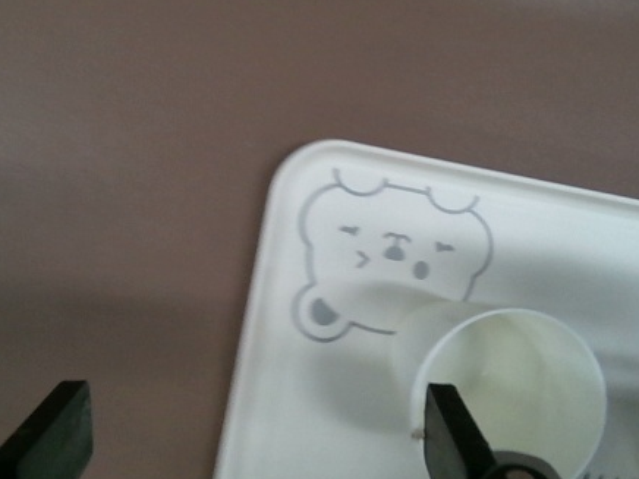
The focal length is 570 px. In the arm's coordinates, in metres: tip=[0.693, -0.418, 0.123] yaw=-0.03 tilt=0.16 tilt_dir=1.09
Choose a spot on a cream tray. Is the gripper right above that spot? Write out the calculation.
Cream tray: pixel (304, 428)
Where the gripper would land: (256, 334)
Error right in the image ~ 0.024 m
Error up in the image ~ -0.048 m
Image right, in the arm's axes = (cos(yaw), sin(yaw)) = (cos(-0.03), sin(-0.03)) = (1.000, -0.030)
Image up, in the arm's axes = (-sin(yaw), cos(yaw)) = (0.030, 1.000)
Move = error right * image right + error up * image up = 0.024 * (1.000, -0.030) + (-0.048) * (0.030, 1.000) = (0.023, -0.049) m
New position = tip + move = (0.693, -0.418) + (0.023, -0.049) = (0.716, -0.467) m
Distance to move = sqrt(0.023**2 + (-0.049)**2) = 0.054 m
Lined up (within 0.02 m)? 0.054 >= 0.02, so no
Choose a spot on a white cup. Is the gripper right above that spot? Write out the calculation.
White cup: pixel (510, 393)
Where the gripper would land: (256, 334)
Error right in the image ~ 0.133 m
Error up in the image ~ -0.034 m
Image right, in the arm's axes = (cos(yaw), sin(yaw)) = (cos(-0.03), sin(-0.03)) = (1.000, -0.030)
Image up, in the arm's axes = (-sin(yaw), cos(yaw)) = (0.030, 1.000)
Move = error right * image right + error up * image up = 0.133 * (1.000, -0.030) + (-0.034) * (0.030, 1.000) = (0.132, -0.038) m
New position = tip + move = (0.693, -0.418) + (0.132, -0.038) = (0.825, -0.456) m
Distance to move = sqrt(0.132**2 + (-0.038)**2) = 0.137 m
Lined up (within 0.02 m)? 0.137 >= 0.02, so no
